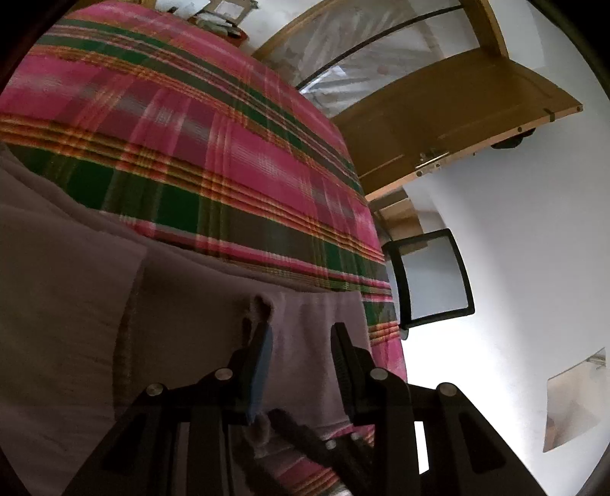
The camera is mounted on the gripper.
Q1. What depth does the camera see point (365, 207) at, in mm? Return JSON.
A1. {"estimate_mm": 475}

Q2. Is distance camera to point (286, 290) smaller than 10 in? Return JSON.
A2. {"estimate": true}

